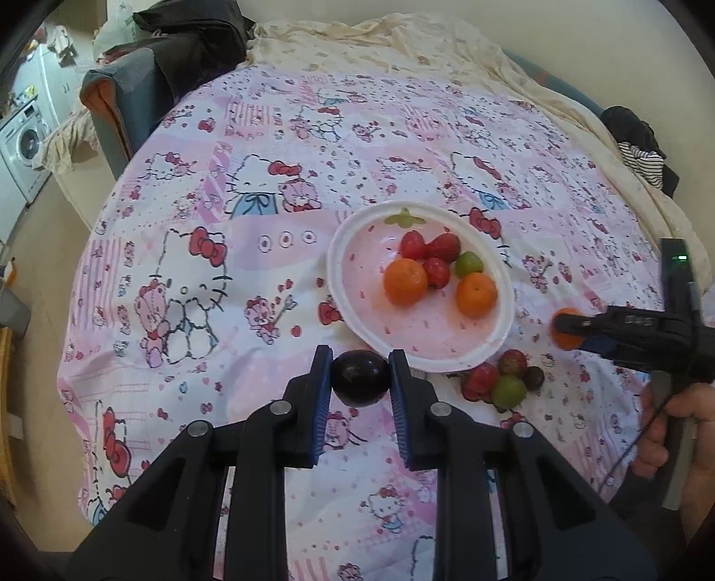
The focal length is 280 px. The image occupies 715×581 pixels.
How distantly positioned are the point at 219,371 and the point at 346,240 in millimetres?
170

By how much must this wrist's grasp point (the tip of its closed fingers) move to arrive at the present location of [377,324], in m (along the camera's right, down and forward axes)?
(0.017, -0.001, 0.116)

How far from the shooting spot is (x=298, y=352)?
217 mm

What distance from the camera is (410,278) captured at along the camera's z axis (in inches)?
9.60

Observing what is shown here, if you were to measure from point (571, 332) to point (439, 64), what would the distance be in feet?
3.928

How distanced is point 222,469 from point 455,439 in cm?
6.8

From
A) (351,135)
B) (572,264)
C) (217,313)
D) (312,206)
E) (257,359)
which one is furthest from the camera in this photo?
(351,135)

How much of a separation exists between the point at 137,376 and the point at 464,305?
30.5 cm

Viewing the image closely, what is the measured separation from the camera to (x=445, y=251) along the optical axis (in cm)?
28.4

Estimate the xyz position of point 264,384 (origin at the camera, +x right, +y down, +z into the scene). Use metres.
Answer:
(-0.071, 0.073, 0.187)

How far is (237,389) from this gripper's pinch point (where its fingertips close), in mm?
112

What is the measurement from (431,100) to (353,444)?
2.236 feet

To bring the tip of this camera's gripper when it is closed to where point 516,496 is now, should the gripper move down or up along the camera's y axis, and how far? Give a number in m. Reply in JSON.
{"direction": "down", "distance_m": 0.017}

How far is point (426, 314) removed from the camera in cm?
26.5

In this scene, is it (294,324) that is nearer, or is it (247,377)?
(247,377)

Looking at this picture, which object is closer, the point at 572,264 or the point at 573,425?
the point at 573,425

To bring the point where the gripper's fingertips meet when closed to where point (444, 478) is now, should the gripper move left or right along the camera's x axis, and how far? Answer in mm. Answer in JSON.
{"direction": "right", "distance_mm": 21}

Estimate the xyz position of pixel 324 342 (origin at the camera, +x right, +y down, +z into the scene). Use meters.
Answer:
(-0.029, 0.046, 0.222)

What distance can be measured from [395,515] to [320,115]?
0.550 meters

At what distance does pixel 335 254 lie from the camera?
257mm

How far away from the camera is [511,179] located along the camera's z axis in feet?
1.289

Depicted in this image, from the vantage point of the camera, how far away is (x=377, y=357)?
11.3 centimetres

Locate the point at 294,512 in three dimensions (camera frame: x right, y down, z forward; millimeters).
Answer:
(-46, 161, 143)

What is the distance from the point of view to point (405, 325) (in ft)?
0.835

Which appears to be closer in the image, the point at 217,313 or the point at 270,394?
the point at 270,394

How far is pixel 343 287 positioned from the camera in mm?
247

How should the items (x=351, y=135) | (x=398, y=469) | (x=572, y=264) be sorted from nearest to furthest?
(x=398, y=469), (x=572, y=264), (x=351, y=135)
